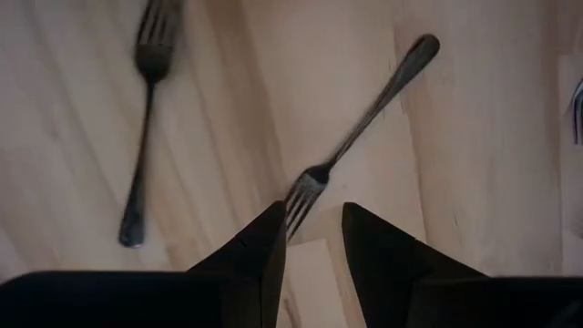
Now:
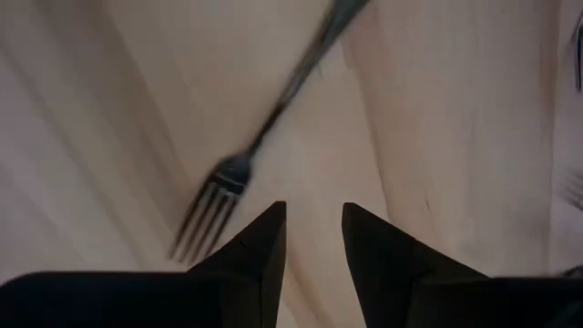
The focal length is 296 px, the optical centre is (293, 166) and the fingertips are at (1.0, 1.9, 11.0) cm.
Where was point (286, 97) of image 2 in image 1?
[358, 129]
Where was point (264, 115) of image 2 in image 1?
[342, 140]
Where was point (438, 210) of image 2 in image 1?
[465, 228]
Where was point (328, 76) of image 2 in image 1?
[389, 117]
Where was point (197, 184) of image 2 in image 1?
[290, 184]
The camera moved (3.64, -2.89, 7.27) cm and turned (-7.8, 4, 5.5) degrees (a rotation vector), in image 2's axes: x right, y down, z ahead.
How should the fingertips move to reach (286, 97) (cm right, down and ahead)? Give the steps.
Same point in image 1: (358, 129)
Lens distortion: small
With the camera's turn undone = (358, 129) rotated by (7.8, -4, -5.5) degrees = (332, 83)
Shift in x = 332 − 286 = 46 px
Pixels from centre = 332 − 293 = 39 px
Depth = (focal length × move right − pixels from centre × move ahead) / shift = (296 × 3.64 − 39 × 7.27) / 46 = (1077.44 − 283.53) / 46 = 793.91 / 46 = 17.3 cm
Right of the camera = (x − centre x) × depth / focal length = (286 − 293) × 17.3 / 296 = -0.4 cm
Down from the camera = (y − centre y) × depth / focal length = (97 − 166) × 17.3 / 296 = -4.0 cm
From the fingertips = (right, down, depth) − fingertips = (-0.4, -4.0, 17.3) − (1.0, 1.9, 11.0) = (-1.4, -5.9, 6.3) cm
Between the fingers? no
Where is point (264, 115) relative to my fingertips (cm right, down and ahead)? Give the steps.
Same point in image 1: (342, 140)
Lens distortion: small
With the camera's turn undone = (342, 140) rotated by (7.8, -4, -5.5) degrees = (317, 95)
Shift in x = 317 − 264 = 53 px
Pixels from centre = 317 − 293 = 24 px
Depth = (focal length × move right − pixels from centre × move ahead) / shift = (296 × 3.64 − 24 × 7.27) / 53 = (1077.44 − 174.48) / 53 = 902.96 / 53 = 17.0 cm
Right of the camera = (x − centre x) × depth / focal length = (264 − 293) × 17.0 / 296 = -1.7 cm
Down from the camera = (y − centre y) × depth / focal length = (115 − 166) × 17.0 / 296 = -2.9 cm
From the fingertips = (right, down, depth) − fingertips = (-1.7, -2.9, 17.0) − (1.0, 1.9, 11.0) = (-2.7, -4.8, 6.0) cm
Between the fingers? no
